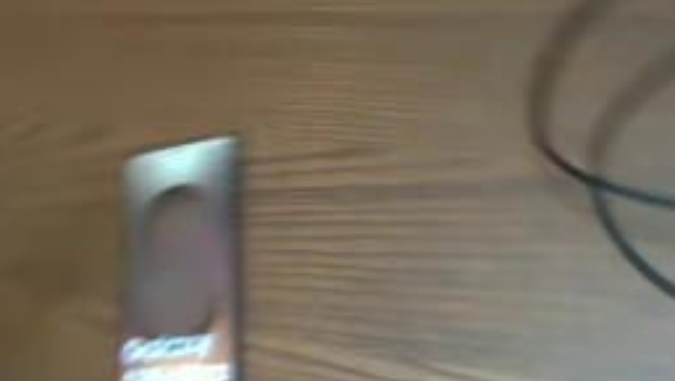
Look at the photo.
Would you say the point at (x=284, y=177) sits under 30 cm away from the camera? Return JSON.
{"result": false}
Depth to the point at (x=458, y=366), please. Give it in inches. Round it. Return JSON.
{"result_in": 18}
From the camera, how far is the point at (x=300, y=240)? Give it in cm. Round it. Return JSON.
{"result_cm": 50}
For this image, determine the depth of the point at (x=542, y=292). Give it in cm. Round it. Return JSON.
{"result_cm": 45}
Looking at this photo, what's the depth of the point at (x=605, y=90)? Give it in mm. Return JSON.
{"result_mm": 483}
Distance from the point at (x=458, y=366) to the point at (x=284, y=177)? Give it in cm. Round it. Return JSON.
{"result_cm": 16}
